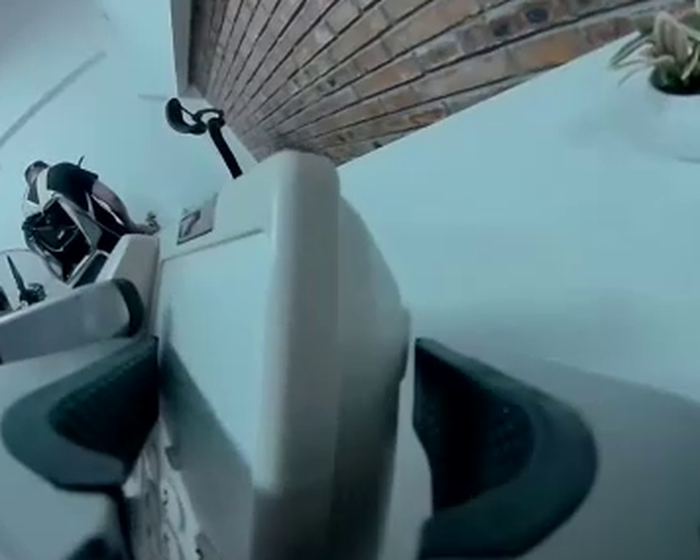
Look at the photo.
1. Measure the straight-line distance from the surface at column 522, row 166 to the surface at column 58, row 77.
2.710 metres
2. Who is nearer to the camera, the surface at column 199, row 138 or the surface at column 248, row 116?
the surface at column 248, row 116
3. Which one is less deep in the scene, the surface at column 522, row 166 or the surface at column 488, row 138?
the surface at column 522, row 166
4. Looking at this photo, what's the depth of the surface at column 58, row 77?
1.137 metres
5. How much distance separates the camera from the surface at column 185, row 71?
1.269 metres
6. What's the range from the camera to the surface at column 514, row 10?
0.301 metres
